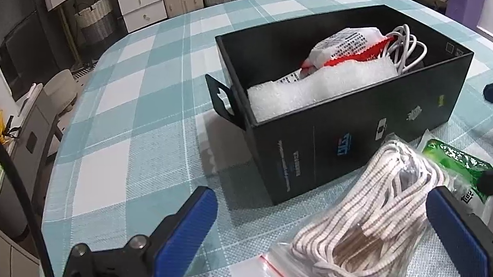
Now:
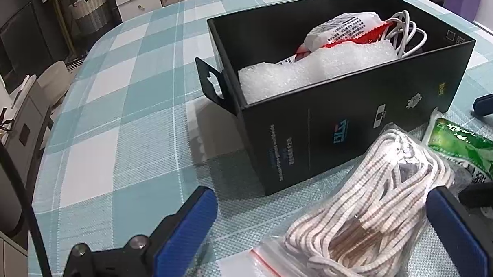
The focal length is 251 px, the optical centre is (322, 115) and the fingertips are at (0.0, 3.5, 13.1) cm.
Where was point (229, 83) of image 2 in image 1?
[239, 100]
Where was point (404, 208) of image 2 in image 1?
[403, 216]
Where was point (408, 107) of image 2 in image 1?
[408, 119]
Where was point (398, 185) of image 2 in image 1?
[398, 194]
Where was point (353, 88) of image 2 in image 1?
[355, 103]
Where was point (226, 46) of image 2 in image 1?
[235, 65]
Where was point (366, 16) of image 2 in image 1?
[367, 32]
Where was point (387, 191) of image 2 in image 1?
[388, 200]
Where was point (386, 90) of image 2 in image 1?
[387, 104]
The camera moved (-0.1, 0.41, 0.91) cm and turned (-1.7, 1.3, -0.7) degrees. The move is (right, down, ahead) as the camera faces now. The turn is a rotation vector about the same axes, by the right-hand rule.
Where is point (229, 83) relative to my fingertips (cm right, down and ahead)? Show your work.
Same point in image 1: (239, 100)
Lens distortion: small
Corrected for the turn = (239, 100) rotated by (1.7, -1.3, 0.7) degrees = (233, 91)
Shift in y = 91 - 83 = 8 px, too small to triangulate
Depth ≈ 11.8 cm
Right of the camera ≈ -4.6 cm
Down from the camera ≈ -1.6 cm
From the fingertips = (right, down, depth) - fingertips = (-4.6, -1.6, 11.8) - (0.0, 3.5, 13.1) = (-4.6, -5.1, -1.3) cm
Is that point where the fingertips would close? no
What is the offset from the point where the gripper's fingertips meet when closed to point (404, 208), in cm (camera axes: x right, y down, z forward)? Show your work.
Same point in image 1: (403, 216)
Lens distortion: too large to triangulate
Depth ≈ 11.5 cm
Right of the camera ≈ 4.1 cm
Down from the camera ≈ 4.7 cm
From the fingertips = (right, down, depth) - fingertips = (4.1, 4.7, 11.5) - (0.0, 3.5, 13.1) = (4.1, 1.2, -1.6) cm
Is that point where the fingertips would close? maybe
